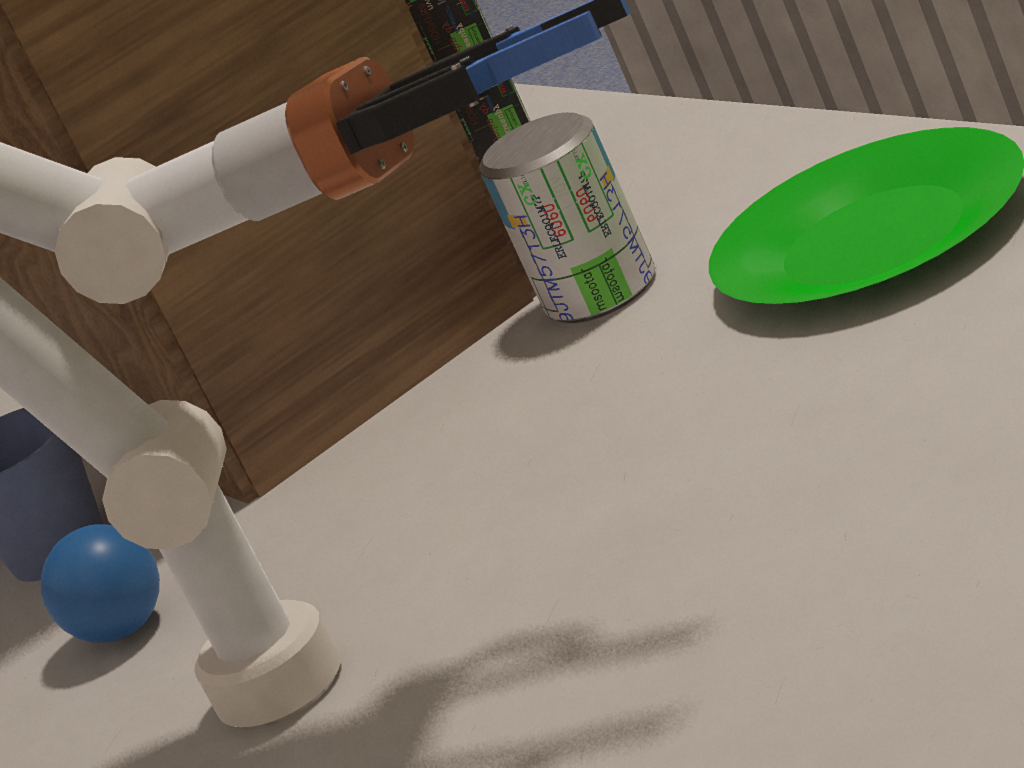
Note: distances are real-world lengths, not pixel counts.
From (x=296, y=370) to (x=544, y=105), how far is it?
1.502 ft

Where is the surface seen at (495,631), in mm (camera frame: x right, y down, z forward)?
(-8, 126, 1470)

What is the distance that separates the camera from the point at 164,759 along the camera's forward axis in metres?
1.495

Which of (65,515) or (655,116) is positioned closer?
(65,515)

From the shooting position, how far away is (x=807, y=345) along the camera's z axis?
5.263ft

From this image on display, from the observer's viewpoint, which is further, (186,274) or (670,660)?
(186,274)

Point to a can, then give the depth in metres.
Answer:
(567, 217), 1.716 metres

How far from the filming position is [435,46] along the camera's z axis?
191.3cm

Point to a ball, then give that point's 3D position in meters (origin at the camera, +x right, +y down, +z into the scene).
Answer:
(99, 584), at (-0.229, 0.111, 1.597)

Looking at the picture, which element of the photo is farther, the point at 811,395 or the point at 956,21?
the point at 956,21

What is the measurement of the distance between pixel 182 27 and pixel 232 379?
0.209 m

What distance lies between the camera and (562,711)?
4.519 ft

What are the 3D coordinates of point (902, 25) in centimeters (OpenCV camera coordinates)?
(29.3, -26.9, 216.2)

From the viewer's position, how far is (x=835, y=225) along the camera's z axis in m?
1.715

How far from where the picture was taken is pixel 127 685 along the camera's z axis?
158.4 cm

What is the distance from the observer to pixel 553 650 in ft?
4.692

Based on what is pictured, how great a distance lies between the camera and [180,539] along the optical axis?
1.435 metres

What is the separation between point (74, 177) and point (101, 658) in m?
0.333

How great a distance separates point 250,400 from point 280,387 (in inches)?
0.83
